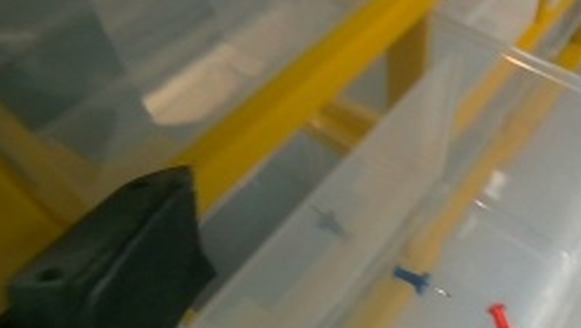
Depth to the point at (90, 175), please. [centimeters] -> 9.9
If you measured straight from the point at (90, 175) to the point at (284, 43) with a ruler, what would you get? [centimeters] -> 5.3
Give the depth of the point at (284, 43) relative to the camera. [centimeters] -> 12.4
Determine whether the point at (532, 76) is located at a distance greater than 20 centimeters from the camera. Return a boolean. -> False
